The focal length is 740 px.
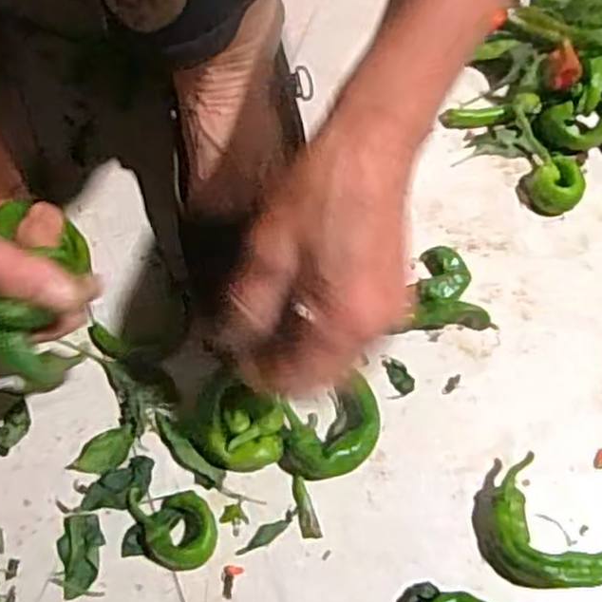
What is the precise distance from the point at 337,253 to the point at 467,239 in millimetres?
211

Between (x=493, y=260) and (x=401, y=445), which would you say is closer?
(x=401, y=445)

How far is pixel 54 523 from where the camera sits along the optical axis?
0.408 m

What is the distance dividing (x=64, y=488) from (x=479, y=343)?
10.28 inches

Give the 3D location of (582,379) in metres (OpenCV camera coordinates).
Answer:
(0.165, 0.046, 0.463)

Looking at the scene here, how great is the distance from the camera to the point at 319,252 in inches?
12.32

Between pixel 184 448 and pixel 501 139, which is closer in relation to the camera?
pixel 184 448

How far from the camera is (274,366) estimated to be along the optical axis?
0.342 metres

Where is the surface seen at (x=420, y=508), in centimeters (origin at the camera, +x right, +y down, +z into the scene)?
(6.4, 11.5, 42.6)

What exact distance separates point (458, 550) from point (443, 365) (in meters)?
0.105

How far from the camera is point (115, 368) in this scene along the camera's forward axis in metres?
0.441

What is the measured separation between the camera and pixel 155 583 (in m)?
0.400

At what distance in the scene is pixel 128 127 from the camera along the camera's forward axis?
50.4cm

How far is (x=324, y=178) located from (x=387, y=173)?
2.7 cm

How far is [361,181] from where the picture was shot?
0.311 metres

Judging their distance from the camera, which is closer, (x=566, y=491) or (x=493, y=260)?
(x=566, y=491)

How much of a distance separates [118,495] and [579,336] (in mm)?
292

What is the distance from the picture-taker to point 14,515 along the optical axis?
1.338ft

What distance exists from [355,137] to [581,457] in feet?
0.806

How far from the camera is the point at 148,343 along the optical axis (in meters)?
0.452

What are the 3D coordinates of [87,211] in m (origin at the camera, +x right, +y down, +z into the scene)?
(-0.144, -0.060, 0.484)
